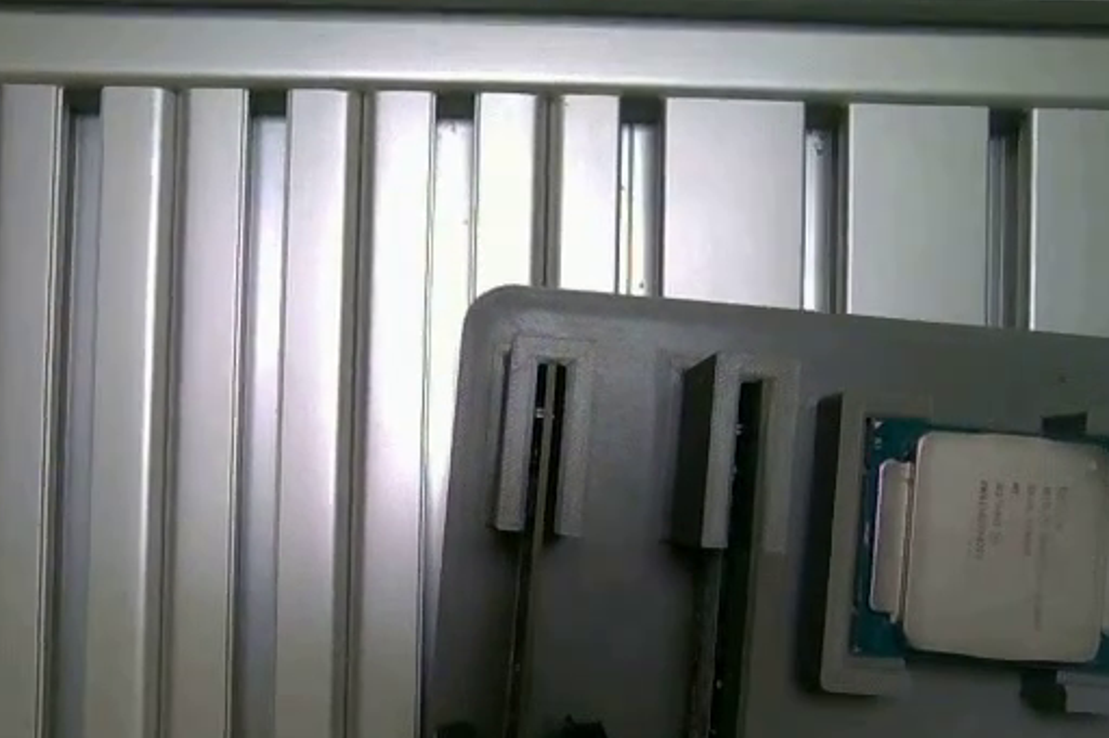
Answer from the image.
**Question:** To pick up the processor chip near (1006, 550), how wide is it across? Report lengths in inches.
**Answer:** 1.5in or so.

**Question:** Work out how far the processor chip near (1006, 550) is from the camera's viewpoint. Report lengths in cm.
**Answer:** It's about 15.8cm away.

